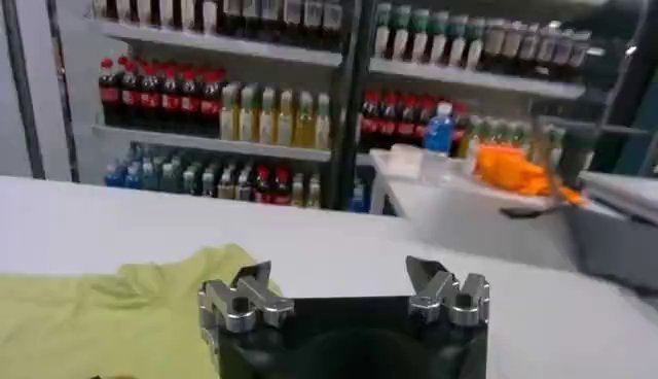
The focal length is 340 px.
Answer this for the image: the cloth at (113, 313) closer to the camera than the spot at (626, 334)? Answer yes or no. yes
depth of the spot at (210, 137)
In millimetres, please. roughly 1293 millimetres
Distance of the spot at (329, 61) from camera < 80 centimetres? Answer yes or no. no
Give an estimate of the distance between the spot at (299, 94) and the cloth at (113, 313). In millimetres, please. roughly 1126 millimetres
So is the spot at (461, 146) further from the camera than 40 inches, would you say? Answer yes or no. yes
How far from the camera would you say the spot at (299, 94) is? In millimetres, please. roughly 1331 millimetres
